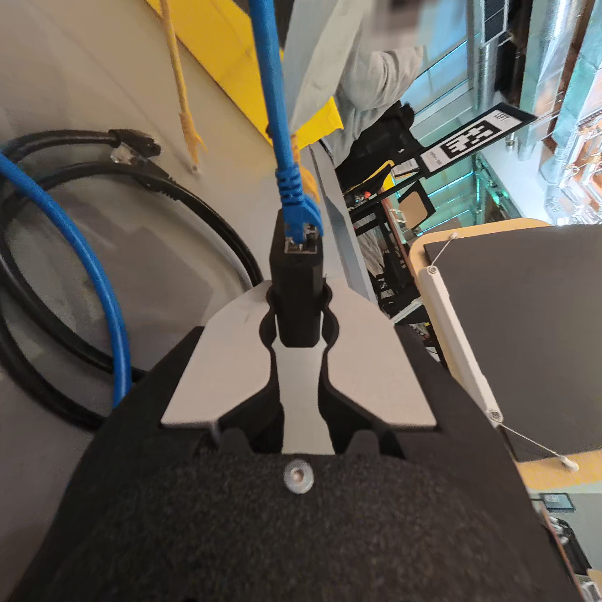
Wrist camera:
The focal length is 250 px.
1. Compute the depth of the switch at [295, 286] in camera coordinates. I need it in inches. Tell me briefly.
The switch at [295, 286] sits 4.0in from the camera.
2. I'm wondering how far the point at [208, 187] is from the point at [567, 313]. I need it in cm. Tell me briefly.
The point at [567, 313] and the point at [208, 187] sit about 46.7cm from each other.
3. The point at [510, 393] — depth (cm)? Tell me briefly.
The distance between the lens and the point at [510, 393] is 29.3cm.
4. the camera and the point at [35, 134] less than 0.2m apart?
yes
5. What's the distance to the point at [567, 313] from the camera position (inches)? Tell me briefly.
In this image, the depth of the point at [567, 313] is roughly 13.3in.
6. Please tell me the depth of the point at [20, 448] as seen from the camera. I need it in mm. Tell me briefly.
Along the camera's viewing axis, the point at [20, 448] is 85mm out.
